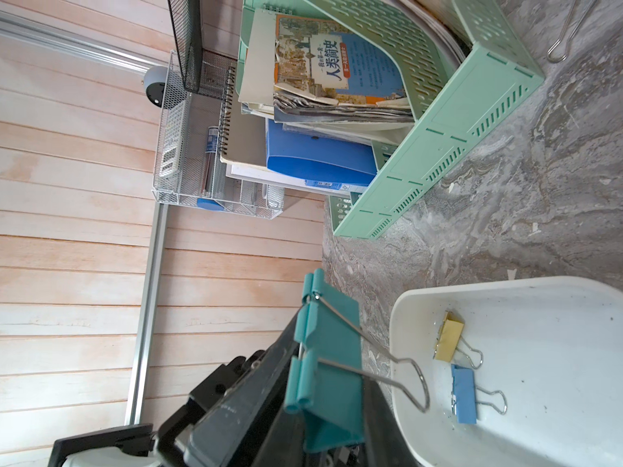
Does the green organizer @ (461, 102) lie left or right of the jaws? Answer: Right
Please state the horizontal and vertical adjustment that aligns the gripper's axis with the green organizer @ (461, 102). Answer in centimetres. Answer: Right by 12.4 centimetres / up by 8.1 centimetres
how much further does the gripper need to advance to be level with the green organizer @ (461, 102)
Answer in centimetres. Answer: 24.2 centimetres
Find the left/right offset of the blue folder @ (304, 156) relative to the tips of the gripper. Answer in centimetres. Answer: Left by 4.3 centimetres
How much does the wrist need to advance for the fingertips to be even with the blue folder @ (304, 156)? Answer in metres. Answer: 0.291 metres
